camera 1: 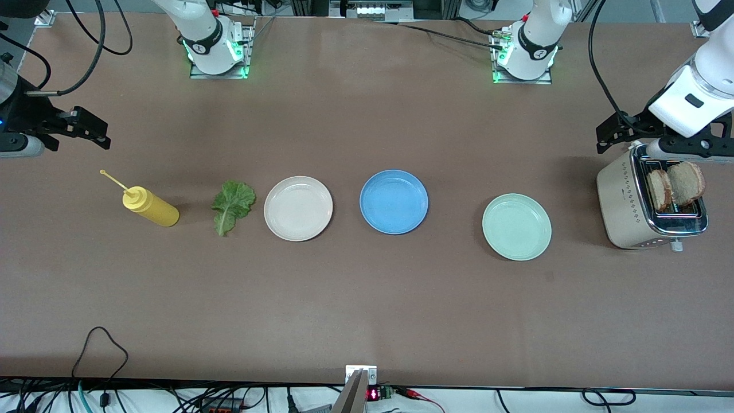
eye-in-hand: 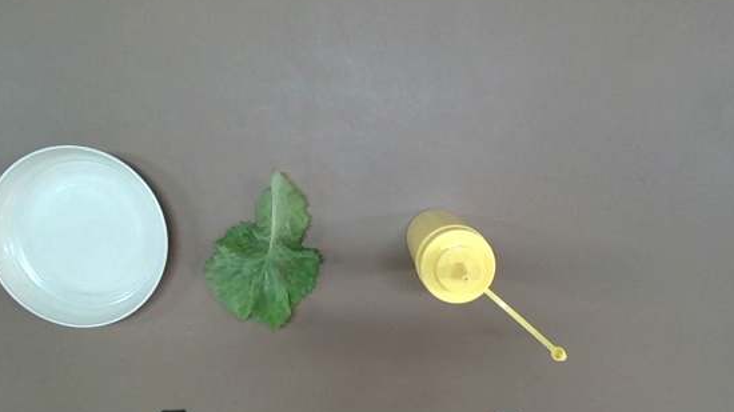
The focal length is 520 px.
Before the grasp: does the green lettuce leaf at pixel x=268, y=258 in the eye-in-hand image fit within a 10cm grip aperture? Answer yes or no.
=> no
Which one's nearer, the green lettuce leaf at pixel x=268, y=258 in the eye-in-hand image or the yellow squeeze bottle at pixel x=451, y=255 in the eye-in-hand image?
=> yellow squeeze bottle
